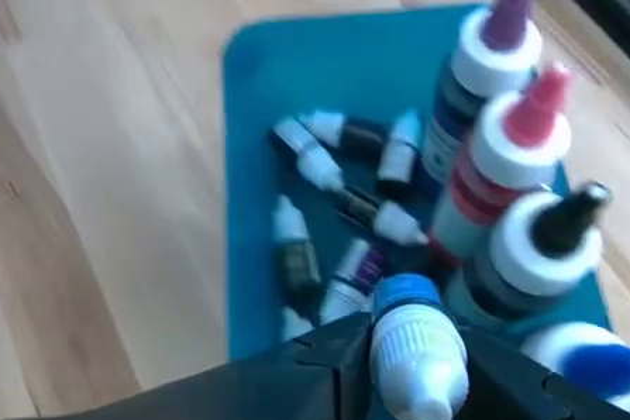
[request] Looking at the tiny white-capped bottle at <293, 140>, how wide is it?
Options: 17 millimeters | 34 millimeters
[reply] 17 millimeters
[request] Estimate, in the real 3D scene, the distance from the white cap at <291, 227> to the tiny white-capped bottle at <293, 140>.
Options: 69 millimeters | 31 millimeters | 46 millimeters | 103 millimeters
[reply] 46 millimeters
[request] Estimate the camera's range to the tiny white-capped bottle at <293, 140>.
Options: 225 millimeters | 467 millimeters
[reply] 225 millimeters
